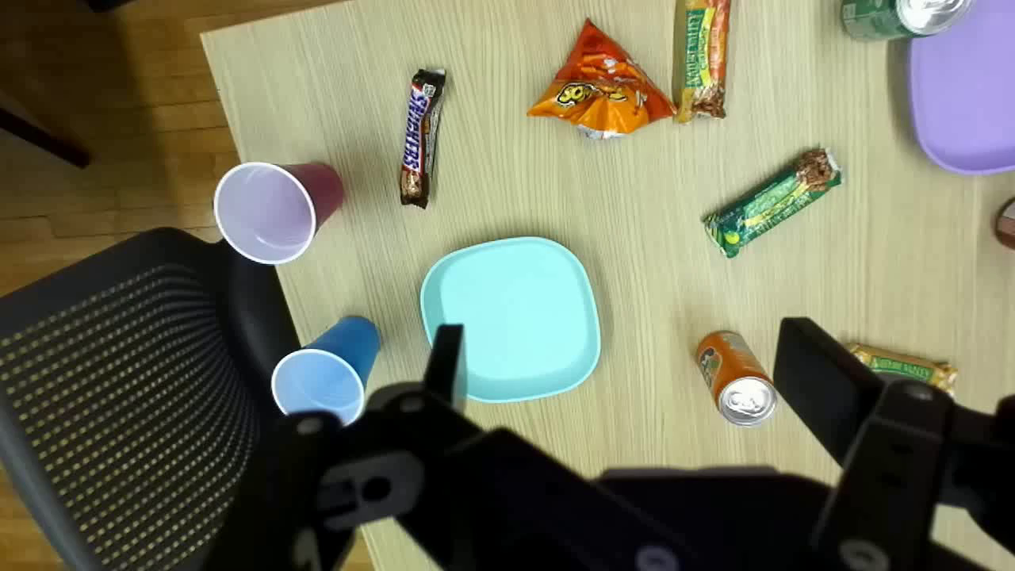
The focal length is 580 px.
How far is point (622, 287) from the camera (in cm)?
63.0
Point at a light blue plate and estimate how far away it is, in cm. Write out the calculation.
Location: (505, 286)
Edges: (494, 241), (526, 399)
Size in the image = sqrt((526 - 494)**2 + (399 - 241)**2) = 161 px
True size ~ 18.7 cm
Distance from the camera = focal length * true size / size in the image = 580 * 18.7 / 161 = 67.4 cm
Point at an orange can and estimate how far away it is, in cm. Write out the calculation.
Location: (745, 397)
Edges: (710, 392), (759, 364)
Size in the image = sqrt((759 - 710)**2 + (392 - 364)**2) = 56 px
True size ~ 5.4 cm
Distance from the camera = focal length * true size / size in the image = 580 * 5.4 / 56 = 55.9 cm
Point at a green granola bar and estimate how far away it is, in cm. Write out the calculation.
Location: (805, 181)
Edges: (763, 185), (785, 218)
Size in the image = sqrt((785 - 763)**2 + (218 - 185)**2) = 40 px
True size ~ 3.9 cm
Distance from the camera = focal length * true size / size in the image = 580 * 3.9 / 40 = 56.5 cm
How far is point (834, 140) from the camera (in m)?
0.56
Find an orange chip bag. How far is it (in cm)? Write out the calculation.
Location: (604, 96)
Edges: (561, 69), (647, 124)
Size in the image = sqrt((647 - 561)**2 + (124 - 69)**2) = 102 px
True size ~ 9.4 cm
Distance from the camera = focal length * true size / size in the image = 580 * 9.4 / 102 = 53.5 cm
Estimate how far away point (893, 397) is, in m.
0.12
